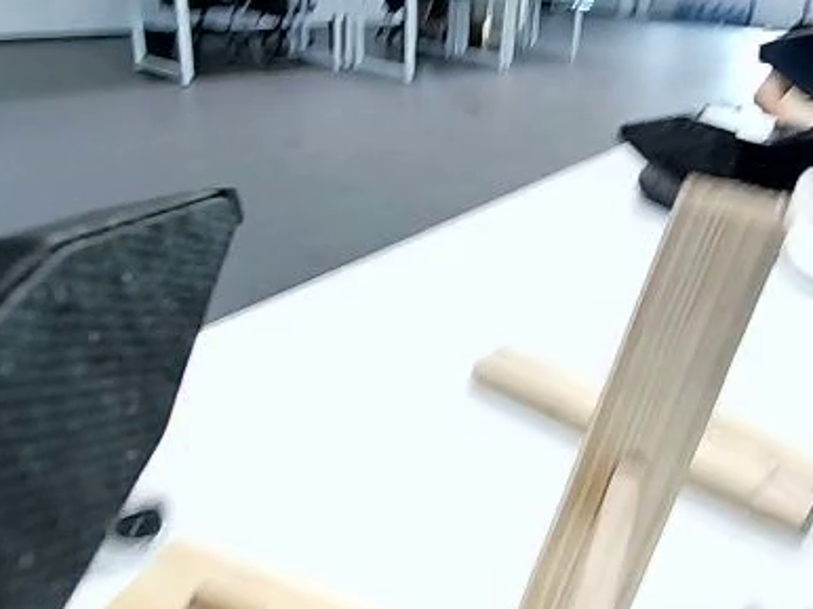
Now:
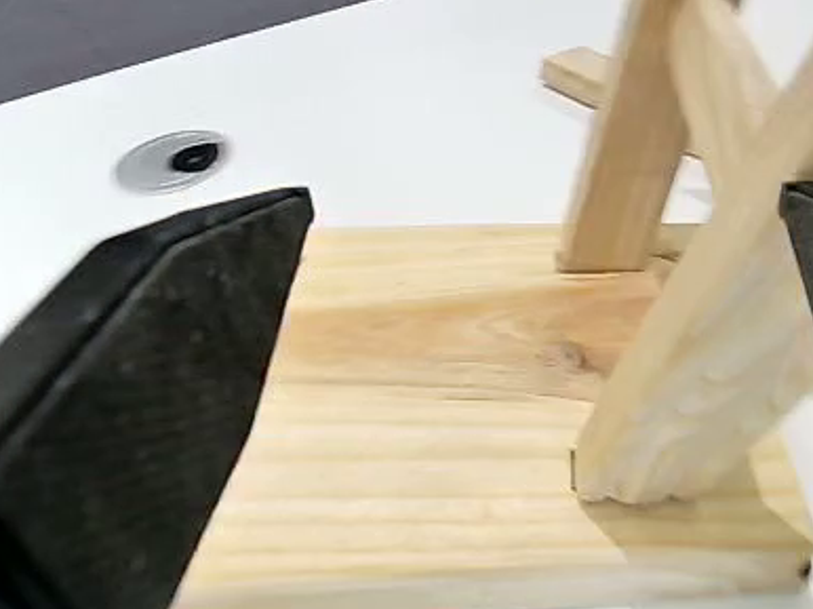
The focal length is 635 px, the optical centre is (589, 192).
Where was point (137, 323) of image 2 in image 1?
on the gripper
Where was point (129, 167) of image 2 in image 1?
hidden
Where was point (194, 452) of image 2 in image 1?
on the gripper
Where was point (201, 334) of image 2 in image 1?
on the gripper
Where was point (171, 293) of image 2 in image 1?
on the gripper
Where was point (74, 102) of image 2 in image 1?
out of view
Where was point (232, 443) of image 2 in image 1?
on the gripper
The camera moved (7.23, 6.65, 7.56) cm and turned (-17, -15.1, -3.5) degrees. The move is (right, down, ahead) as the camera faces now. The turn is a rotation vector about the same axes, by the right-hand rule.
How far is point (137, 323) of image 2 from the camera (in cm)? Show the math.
Same point in image 1: it moves with the camera, so can't triangulate
Depth by eye ≈ 6.2 cm
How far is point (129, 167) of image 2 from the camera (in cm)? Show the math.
Same point in image 1: hidden, so can't triangulate
Depth by eye ≈ 37.0 cm
